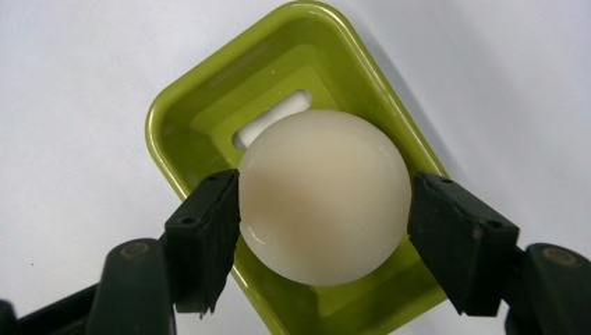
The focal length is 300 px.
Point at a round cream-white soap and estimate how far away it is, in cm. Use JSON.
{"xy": [325, 186], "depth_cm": 9.0}
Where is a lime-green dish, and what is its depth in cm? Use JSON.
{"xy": [300, 52], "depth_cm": 13.0}
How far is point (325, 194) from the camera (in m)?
0.090
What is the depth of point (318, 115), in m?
0.094
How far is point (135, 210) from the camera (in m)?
0.158
